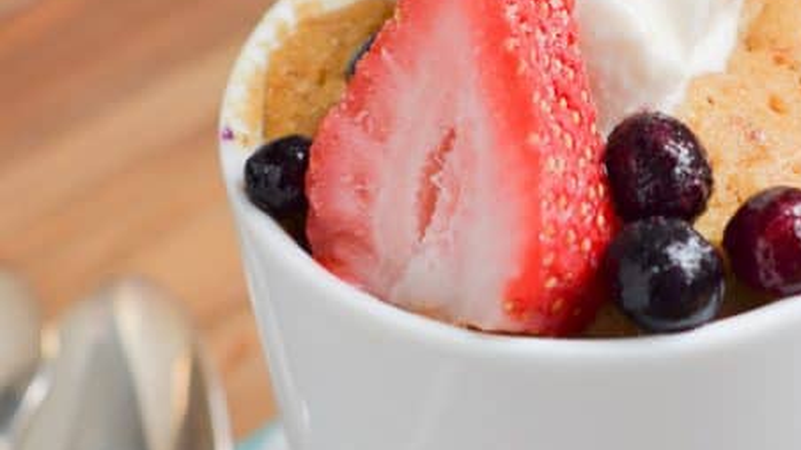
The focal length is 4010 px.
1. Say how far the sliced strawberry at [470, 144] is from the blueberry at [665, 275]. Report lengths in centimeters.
2.4
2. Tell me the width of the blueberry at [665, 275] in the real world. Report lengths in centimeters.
1.3
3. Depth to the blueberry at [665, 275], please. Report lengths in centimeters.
39.8
